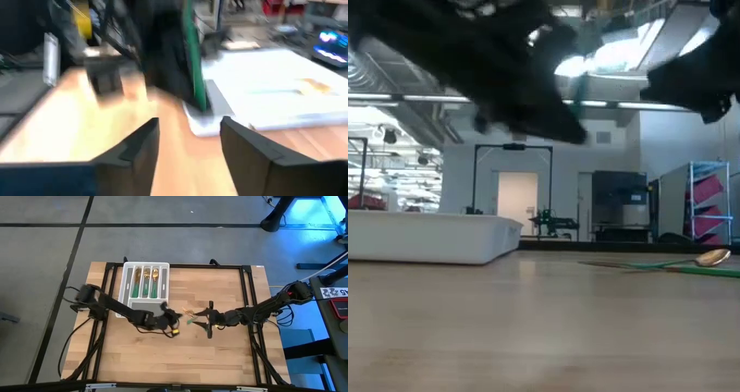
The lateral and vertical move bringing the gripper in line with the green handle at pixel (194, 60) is 1.1 cm to the right and 2.6 cm up.
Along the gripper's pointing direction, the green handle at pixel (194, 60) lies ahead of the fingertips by 9.3 cm.
